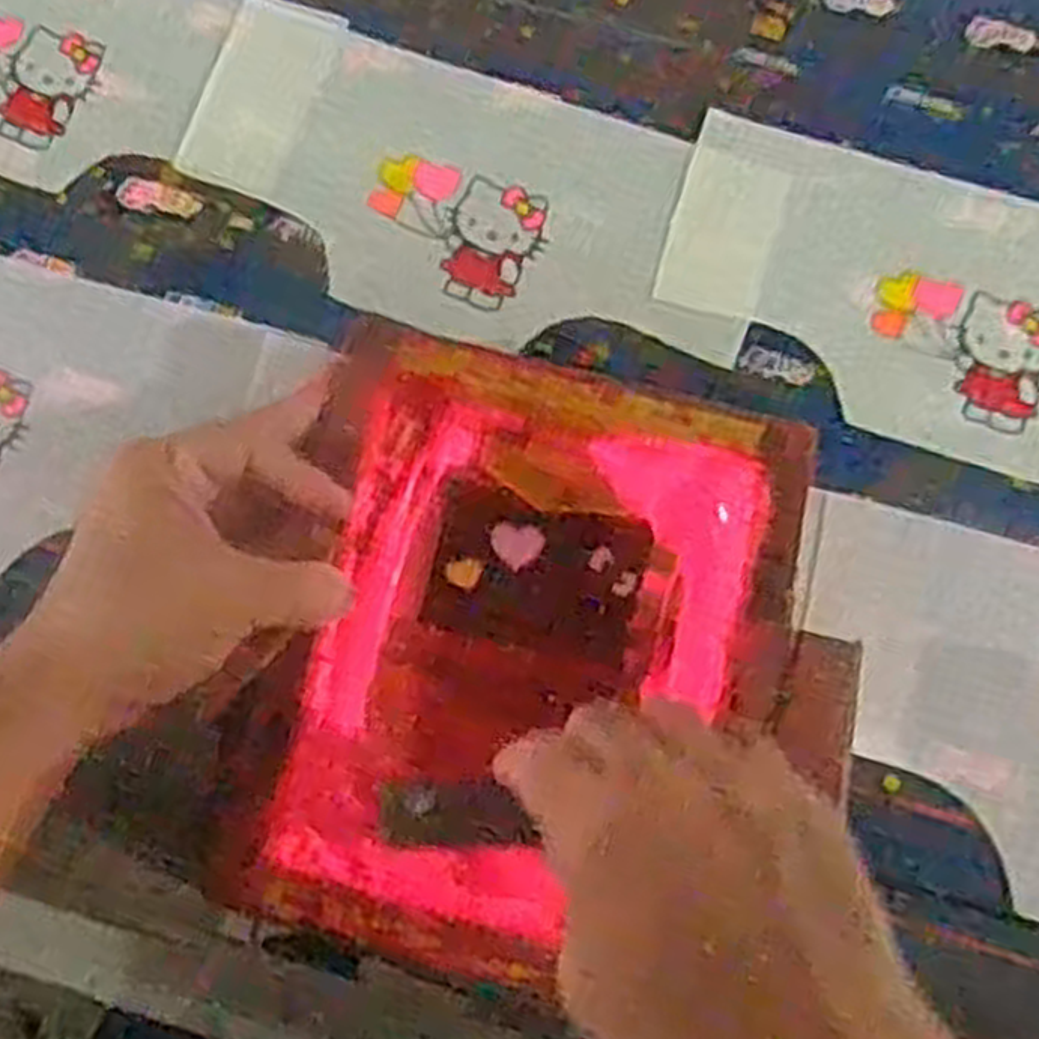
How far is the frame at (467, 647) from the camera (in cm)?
49.1
